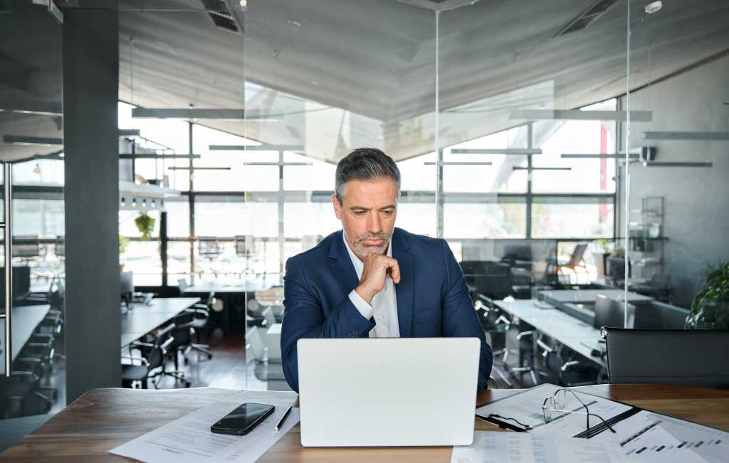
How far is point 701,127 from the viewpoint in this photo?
3.84m

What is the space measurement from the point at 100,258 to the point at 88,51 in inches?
62.5

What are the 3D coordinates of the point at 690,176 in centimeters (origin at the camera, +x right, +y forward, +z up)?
(240, 384, 41)

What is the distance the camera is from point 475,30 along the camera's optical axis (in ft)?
12.8

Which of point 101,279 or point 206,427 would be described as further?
point 101,279

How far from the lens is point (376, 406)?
1.13 m

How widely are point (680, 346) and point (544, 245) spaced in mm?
2113

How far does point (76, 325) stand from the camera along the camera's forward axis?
4.00 m

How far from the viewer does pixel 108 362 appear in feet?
13.5

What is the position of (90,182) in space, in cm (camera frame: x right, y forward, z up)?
(-209, 399, 38)

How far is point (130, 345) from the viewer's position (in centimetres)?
562

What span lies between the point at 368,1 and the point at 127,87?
5.79m

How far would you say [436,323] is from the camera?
6.31ft

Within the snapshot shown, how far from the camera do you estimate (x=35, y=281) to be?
362 centimetres

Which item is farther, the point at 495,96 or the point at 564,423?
the point at 495,96

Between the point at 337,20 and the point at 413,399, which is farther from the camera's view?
the point at 337,20

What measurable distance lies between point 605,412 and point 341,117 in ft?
9.34

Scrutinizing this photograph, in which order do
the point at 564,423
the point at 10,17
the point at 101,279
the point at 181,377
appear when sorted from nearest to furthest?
1. the point at 564,423
2. the point at 10,17
3. the point at 101,279
4. the point at 181,377

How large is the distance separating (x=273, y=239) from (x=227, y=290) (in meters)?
4.79

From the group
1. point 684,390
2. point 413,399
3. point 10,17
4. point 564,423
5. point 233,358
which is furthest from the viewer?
point 233,358

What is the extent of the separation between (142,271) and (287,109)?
23.3 feet

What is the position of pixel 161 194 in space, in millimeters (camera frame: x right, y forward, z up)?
(-2570, 6629, 470)

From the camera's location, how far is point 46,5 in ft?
12.0
